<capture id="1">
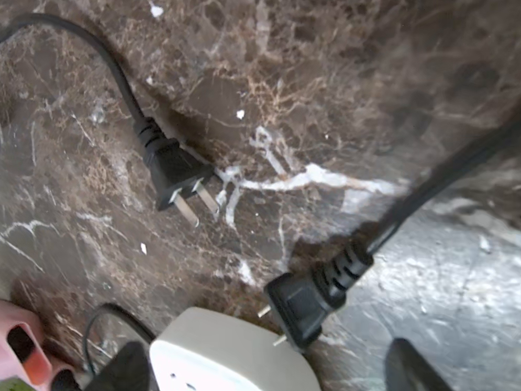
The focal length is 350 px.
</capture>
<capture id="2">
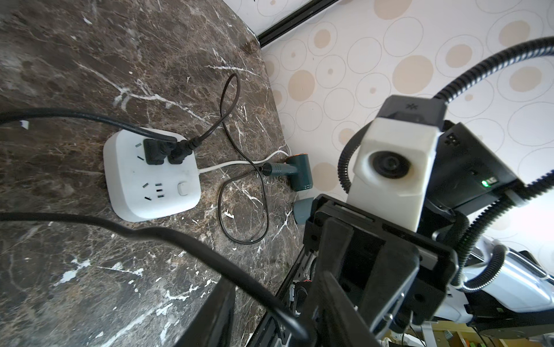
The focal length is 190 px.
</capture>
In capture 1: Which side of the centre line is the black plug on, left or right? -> Left
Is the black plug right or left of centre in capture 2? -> Left
